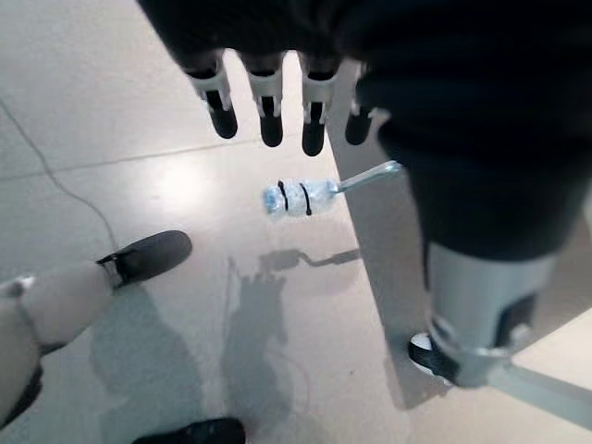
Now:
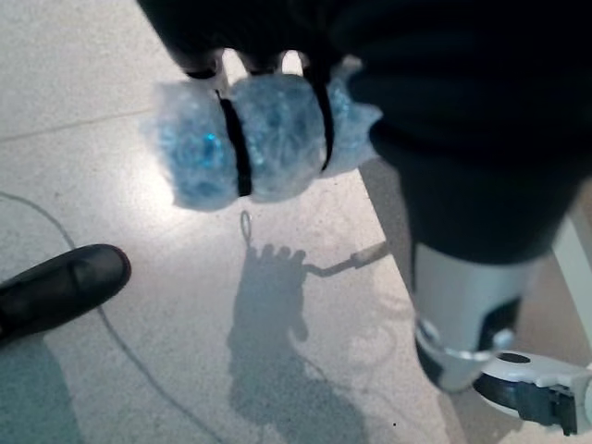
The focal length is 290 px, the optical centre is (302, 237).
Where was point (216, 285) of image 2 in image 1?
[245, 264]
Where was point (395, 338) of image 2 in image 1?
[359, 316]
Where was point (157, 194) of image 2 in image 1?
[214, 201]
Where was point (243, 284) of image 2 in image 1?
[262, 266]
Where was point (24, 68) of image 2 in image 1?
[138, 110]
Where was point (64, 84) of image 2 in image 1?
[163, 124]
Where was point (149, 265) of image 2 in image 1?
[205, 247]
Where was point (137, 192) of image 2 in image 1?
[202, 199]
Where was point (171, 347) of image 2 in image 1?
[213, 300]
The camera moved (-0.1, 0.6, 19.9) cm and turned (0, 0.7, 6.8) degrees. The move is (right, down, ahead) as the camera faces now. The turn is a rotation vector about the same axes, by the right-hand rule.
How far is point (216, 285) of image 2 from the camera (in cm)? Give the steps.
Same point in image 1: (245, 264)
Lens distortion: small
Corrected for the turn = (245, 264) rotated by (0, -0.7, -6.8) degrees = (245, 271)
Disparity in x = 245 − 216 = 29 px
Pixels from centre = 245 − 302 = -57 px
Depth = (focal length × move right − pixels from centre × move ahead) ÷ disparity = (290 × (-0.1) − (-57) × 19.9) ÷ 29 = (-29 − (-1134.3)) ÷ 29 = 1105.3 ÷ 29 = 38.1 cm
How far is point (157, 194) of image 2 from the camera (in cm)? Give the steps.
Same point in image 1: (214, 201)
Lens distortion: small
Corrected for the turn = (214, 201) rotated by (0, -0.7, -6.8) degrees = (206, 212)
Disparity in x = 206 − 157 = 49 px
Pixels from centre = 206 − 302 = -96 px
Depth = (focal length × move right − pixels from centre × move ahead) ÷ disparity = (290 × (-0.1) − (-96) × 19.9) ÷ 49 = (-29 − (-1910.4)) ÷ 49 = 1881.4 ÷ 49 = 38.4 cm
